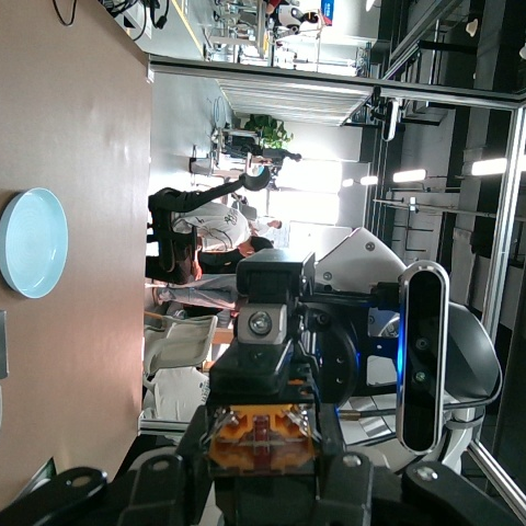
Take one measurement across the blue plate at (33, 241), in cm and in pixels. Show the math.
Actual span ≈ 18.1 cm
Edges: (32, 189), (32, 298)
Span in pixels = 298 - 189 = 109 px
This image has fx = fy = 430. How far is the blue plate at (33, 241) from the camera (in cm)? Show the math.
Distance = focal length * actual span / span in pixels = 430 * 18.1 / 109 = 71.4 cm
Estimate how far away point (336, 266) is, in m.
0.322
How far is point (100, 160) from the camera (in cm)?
98.6
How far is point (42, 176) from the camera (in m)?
0.737
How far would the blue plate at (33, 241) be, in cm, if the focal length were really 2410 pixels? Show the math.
Distance = focal length * actual span / span in pixels = 2410 * 18.1 / 109 = 400.2 cm
